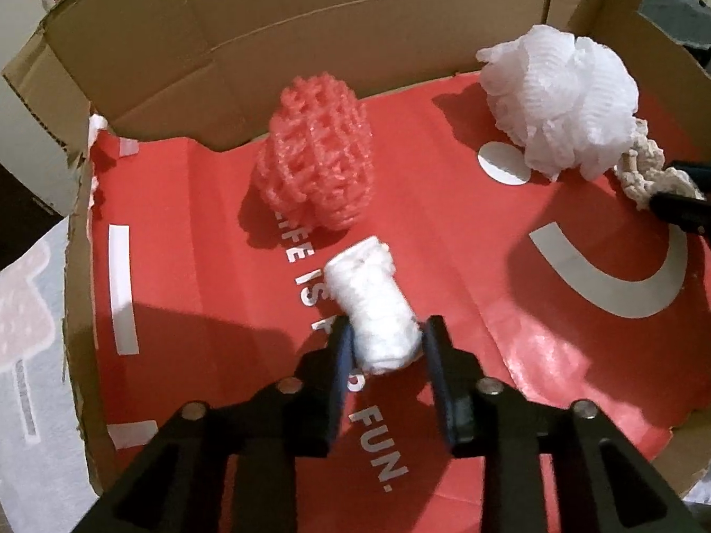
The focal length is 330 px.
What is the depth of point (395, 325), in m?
0.11
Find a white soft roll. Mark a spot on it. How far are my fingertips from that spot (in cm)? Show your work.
Where the fingertips would meet: at (387, 327), depth ≈ 13.1 cm
White soft roll: at (359, 276), depth ≈ 12.2 cm
Ahead = object depth − fingertip depth = 12.2 − 13.1 = -0.9 cm
Right of the fingertips ≈ -1.1 cm
Down from the fingertips ≈ -2.2 cm
Distance = √(ahead² + right² + down²) = √((-0.9)² + (-1.1)² + (-2.2)²) = 2.6 cm
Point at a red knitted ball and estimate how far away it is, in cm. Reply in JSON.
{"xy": [312, 173], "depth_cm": 10.5}
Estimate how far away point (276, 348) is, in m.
0.13
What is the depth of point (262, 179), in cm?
11.2
